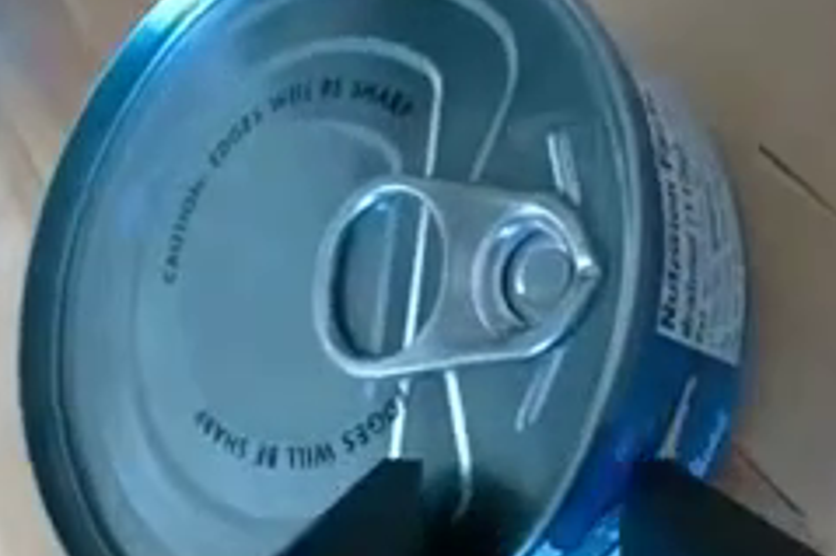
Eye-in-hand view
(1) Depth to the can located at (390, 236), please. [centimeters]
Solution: 11.9 centimeters
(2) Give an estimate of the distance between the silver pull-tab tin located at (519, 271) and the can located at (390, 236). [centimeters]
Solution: 1.7 centimeters
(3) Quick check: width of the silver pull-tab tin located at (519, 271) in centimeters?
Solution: 1.8 centimeters
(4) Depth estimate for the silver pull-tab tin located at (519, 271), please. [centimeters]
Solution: 10.9 centimeters
